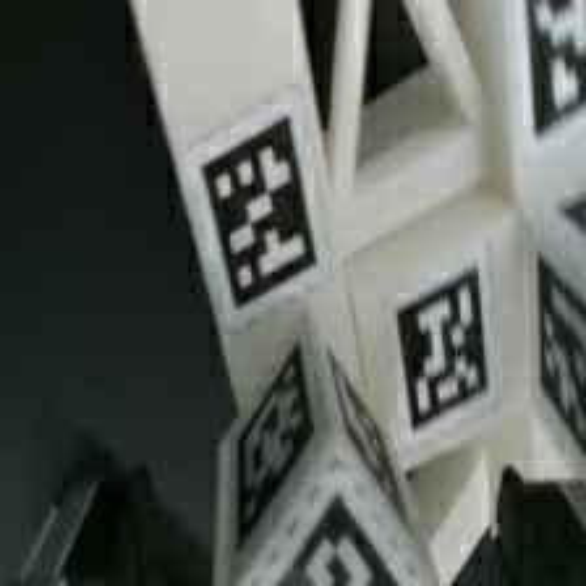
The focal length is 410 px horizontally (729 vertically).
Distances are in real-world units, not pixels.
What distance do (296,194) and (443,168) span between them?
0.123ft

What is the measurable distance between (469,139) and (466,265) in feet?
0.056

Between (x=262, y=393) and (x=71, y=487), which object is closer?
(x=262, y=393)

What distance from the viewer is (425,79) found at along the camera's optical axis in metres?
0.119

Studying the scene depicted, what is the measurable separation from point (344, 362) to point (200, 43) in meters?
0.052

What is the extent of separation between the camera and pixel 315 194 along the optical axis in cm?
9.4

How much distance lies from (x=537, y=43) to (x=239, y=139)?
0.217 feet

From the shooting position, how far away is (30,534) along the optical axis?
0.721 feet

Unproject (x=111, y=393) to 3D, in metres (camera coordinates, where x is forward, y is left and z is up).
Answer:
(0.206, 0.092, -0.029)

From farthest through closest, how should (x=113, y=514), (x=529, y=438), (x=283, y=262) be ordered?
(x=529, y=438)
(x=283, y=262)
(x=113, y=514)

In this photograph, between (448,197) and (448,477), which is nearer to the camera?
(448,197)

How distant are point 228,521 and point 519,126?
8.1cm

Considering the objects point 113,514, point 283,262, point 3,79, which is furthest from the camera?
point 3,79

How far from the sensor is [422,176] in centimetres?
10.2

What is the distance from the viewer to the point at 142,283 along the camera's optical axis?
0.194 m

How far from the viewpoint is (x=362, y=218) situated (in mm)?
103

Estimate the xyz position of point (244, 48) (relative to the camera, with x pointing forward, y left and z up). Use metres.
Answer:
(0.085, 0.011, 0.028)

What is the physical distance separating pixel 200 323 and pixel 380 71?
0.351 ft

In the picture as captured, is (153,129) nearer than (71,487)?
Yes

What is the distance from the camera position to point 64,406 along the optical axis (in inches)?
8.08

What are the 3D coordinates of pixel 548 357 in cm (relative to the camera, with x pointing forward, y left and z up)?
(10.0, -6.1, -0.9)

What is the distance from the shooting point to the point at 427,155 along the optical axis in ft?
0.332

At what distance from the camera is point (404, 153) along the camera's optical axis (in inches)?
4.05
